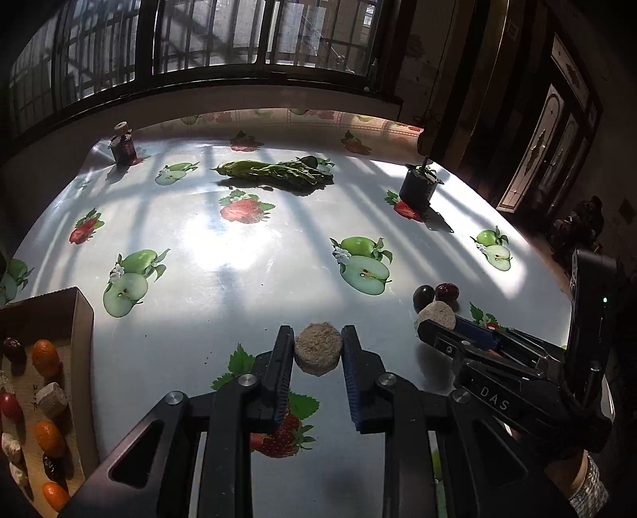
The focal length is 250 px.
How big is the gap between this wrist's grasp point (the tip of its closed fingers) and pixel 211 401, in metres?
0.07

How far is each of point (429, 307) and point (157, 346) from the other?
23.8cm

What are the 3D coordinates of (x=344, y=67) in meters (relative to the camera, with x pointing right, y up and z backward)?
(0.144, 1.083, -0.987)

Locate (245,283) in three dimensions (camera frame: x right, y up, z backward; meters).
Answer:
(-0.071, -0.015, -0.232)

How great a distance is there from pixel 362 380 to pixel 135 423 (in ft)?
0.59

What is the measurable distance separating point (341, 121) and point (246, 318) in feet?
1.73

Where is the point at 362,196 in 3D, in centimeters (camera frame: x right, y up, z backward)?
(7.4, 11.9, -38.7)

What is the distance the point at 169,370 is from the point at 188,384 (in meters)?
0.02

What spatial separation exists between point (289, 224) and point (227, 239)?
0.260 feet

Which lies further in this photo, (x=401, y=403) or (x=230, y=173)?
(x=230, y=173)

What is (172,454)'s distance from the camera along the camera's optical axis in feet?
0.14

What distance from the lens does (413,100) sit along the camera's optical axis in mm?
1074

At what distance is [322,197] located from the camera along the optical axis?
36.3 cm

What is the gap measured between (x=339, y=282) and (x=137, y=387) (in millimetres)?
218

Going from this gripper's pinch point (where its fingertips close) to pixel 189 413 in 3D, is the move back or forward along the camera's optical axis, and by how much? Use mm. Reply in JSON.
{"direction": "back", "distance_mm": 68}

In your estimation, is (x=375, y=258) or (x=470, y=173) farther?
(x=470, y=173)

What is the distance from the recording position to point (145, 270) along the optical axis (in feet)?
0.72

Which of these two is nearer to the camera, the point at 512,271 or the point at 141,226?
the point at 141,226

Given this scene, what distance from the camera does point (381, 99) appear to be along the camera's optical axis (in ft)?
3.41

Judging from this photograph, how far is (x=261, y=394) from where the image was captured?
2.95 inches

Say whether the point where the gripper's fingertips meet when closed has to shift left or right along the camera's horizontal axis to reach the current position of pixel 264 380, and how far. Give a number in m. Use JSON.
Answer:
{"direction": "left", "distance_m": 0.019}

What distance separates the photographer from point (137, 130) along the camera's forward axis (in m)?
0.42

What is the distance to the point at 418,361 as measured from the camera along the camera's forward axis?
0.662ft

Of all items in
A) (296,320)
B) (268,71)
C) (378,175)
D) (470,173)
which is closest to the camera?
(296,320)

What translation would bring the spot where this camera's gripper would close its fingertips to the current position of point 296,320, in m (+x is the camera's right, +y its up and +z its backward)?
(-0.019, -0.012, -0.084)

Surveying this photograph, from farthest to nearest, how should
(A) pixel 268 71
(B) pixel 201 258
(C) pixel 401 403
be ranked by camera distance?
(A) pixel 268 71
(B) pixel 201 258
(C) pixel 401 403

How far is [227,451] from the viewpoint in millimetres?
47
